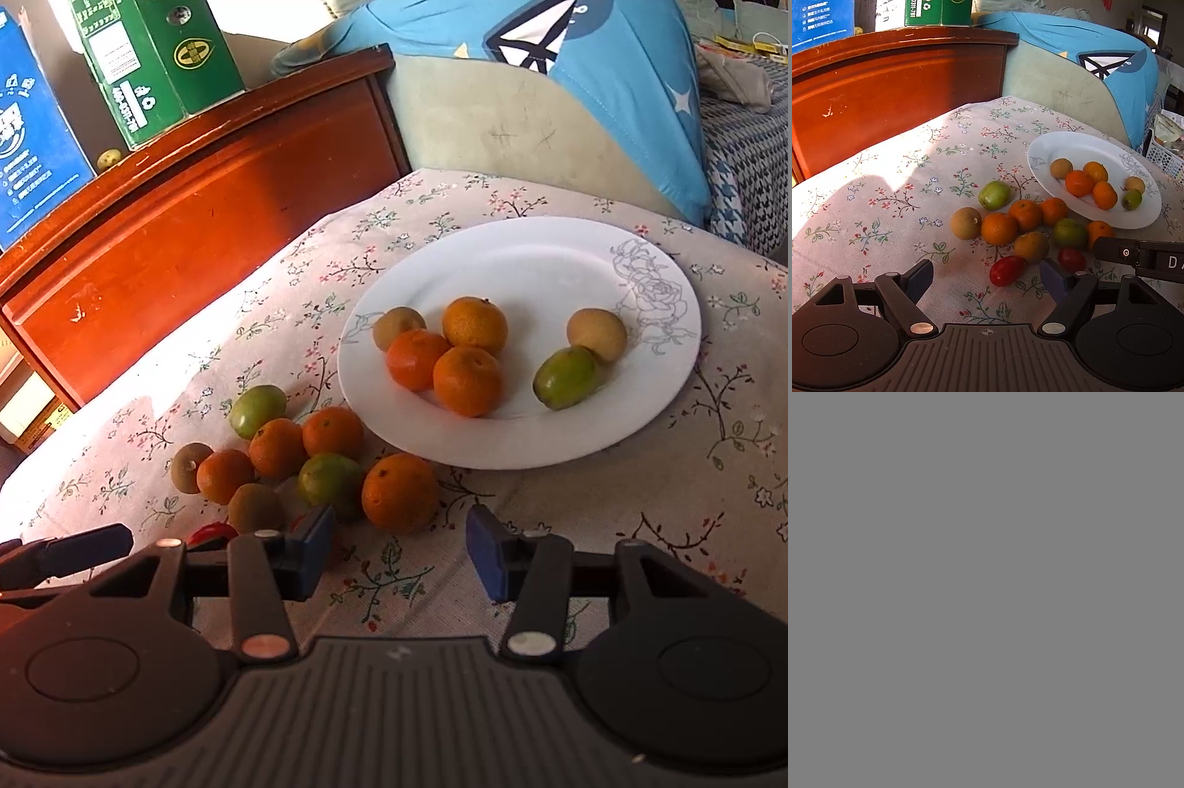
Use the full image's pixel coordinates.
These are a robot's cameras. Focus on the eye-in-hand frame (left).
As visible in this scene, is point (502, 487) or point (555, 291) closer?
point (502, 487)

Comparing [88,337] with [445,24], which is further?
[88,337]

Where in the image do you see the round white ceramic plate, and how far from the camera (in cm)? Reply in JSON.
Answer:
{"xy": [526, 437], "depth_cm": 18.4}

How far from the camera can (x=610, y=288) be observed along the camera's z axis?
0.23 metres

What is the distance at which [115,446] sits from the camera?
302mm

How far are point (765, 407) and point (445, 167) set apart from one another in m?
0.39

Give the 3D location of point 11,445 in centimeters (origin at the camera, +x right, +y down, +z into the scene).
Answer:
(-50.4, 6.2, 43.3)

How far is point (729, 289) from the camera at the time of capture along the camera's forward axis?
0.21 metres

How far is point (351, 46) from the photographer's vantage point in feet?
1.32

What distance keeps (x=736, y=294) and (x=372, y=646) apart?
0.27 metres

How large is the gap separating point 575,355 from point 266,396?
0.16 metres

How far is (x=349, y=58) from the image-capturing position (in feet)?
1.17

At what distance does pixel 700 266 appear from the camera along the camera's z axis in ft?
0.74

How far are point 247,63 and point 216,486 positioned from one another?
760mm

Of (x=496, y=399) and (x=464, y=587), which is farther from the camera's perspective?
(x=496, y=399)

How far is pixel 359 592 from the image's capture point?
16.9 cm

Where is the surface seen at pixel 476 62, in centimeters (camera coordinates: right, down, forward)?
(7.0, -28.3, 30.5)

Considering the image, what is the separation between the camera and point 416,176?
1.457 feet

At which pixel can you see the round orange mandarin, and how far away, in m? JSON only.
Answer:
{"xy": [399, 492], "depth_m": 0.171}
